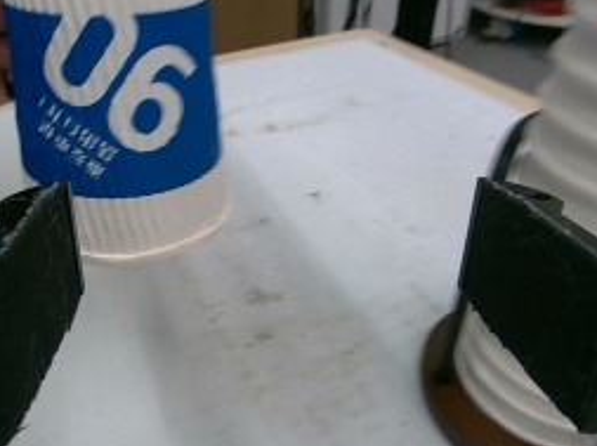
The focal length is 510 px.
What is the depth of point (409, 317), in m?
0.286
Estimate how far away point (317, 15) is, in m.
1.993
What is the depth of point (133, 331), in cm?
28.9
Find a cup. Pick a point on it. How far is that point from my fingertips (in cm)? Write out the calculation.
Where the fingertips would meet: at (271, 267), depth ≈ 11.2 cm
Cup: at (107, 12), depth ≈ 13.1 cm
Ahead = object depth - fingertip depth = 13.1 - 11.2 = 1.9 cm
Right of the fingertips ≈ -4.0 cm
Down from the fingertips ≈ -6.4 cm
Total distance = sqrt(ahead^2 + right^2 + down^2) = sqrt(1.9^2 + (-4.0)^2 + (-6.4)^2) = 7.8 cm
